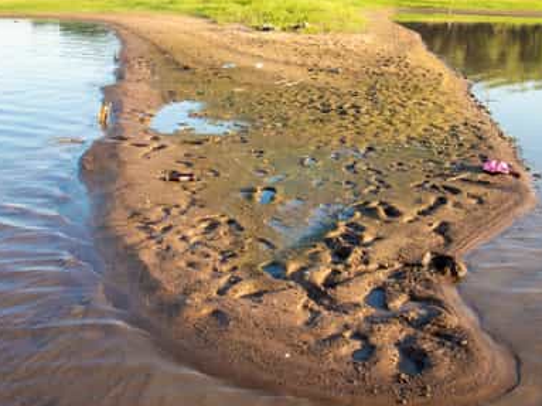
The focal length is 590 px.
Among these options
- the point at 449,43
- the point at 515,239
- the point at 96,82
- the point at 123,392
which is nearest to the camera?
the point at 123,392

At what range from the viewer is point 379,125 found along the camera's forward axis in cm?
1160

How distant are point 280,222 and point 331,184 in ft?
5.11

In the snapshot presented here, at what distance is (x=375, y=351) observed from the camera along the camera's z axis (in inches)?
188

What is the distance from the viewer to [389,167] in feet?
29.9

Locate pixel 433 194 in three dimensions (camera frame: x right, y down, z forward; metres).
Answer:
(2.24, -0.12, 8.03)

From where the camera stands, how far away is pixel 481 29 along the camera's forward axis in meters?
40.3

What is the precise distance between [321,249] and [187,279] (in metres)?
1.52

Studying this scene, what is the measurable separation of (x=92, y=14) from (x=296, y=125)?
46.9 metres

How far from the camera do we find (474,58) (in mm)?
24739

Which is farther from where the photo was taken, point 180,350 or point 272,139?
point 272,139

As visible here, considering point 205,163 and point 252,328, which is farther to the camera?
point 205,163

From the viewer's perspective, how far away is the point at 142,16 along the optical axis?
45.5 meters

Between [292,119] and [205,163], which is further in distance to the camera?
[292,119]

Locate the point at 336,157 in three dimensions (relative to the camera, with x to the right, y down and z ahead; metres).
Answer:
(1.08, -0.75, 9.65)

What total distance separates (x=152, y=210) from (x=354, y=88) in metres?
9.12

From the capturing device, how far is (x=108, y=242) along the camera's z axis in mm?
6856

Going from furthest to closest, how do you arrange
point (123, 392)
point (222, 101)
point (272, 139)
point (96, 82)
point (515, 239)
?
point (96, 82)
point (222, 101)
point (272, 139)
point (515, 239)
point (123, 392)

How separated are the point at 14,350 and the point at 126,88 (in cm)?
1233

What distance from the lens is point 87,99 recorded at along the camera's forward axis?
51.3 ft

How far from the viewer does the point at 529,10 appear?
187 ft

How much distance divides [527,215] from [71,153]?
761 centimetres

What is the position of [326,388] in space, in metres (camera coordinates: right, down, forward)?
(0.41, 1.35, 4.39)
